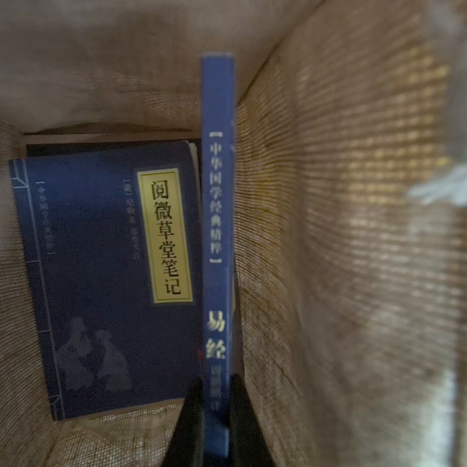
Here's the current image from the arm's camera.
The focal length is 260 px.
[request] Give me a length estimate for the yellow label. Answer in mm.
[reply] Approximately 90 millimetres.
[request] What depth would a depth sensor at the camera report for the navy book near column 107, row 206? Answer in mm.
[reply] Estimated at 181 millimetres.
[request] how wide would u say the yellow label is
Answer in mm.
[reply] Around 28 millimetres, I'd say.
